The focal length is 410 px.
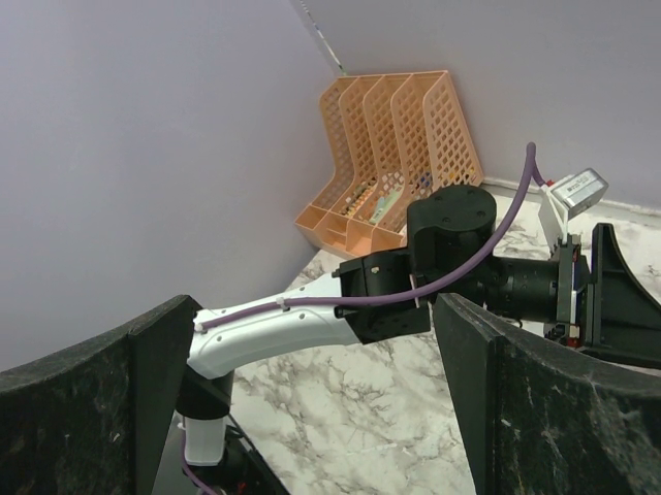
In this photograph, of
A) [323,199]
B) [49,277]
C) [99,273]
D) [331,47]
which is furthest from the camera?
[323,199]

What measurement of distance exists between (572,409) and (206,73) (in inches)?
34.39

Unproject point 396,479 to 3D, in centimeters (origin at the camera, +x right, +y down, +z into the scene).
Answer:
(9.6, 34.7, 60.8)

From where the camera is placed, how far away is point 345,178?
1.068 m

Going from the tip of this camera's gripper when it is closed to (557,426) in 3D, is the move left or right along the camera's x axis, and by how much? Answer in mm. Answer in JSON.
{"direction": "right", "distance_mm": 46}

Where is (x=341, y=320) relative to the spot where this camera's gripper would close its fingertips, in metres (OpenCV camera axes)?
(0.015, 0.047, 0.226)

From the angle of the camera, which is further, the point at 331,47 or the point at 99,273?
the point at 331,47

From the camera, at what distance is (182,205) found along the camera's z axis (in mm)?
840

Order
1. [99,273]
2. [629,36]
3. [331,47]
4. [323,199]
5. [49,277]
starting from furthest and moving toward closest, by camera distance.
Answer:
1. [323,199]
2. [331,47]
3. [99,273]
4. [49,277]
5. [629,36]

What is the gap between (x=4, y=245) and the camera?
0.676 metres

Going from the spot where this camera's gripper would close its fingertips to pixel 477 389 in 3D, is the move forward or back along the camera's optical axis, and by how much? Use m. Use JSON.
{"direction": "back", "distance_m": 0.041}

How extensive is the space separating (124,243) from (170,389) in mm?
757

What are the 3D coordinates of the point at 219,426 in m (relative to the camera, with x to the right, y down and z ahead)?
(-0.160, 0.251, 0.573)

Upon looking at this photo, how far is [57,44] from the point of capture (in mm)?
649

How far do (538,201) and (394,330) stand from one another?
0.577 m

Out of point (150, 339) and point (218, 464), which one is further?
point (218, 464)

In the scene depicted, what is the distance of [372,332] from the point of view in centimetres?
38.3

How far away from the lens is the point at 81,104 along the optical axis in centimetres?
68.9

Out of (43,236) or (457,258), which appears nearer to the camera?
(457,258)

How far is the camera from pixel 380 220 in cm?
86.8

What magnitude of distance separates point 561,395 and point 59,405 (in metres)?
0.090

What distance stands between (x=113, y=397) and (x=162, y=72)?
79.9 cm

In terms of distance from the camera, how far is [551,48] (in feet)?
1.934

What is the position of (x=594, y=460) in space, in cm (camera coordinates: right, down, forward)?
(4.1, 3.3, 6.3)

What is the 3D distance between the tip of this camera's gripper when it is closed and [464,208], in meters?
0.211

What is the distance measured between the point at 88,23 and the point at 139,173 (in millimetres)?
257

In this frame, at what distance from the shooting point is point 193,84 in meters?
0.790
